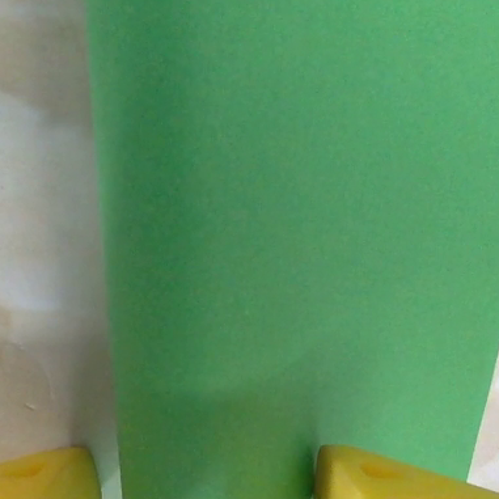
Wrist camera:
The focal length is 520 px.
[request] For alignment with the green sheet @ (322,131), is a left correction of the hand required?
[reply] no
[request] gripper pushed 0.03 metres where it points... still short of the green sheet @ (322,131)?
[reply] no
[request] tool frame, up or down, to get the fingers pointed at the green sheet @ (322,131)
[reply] up
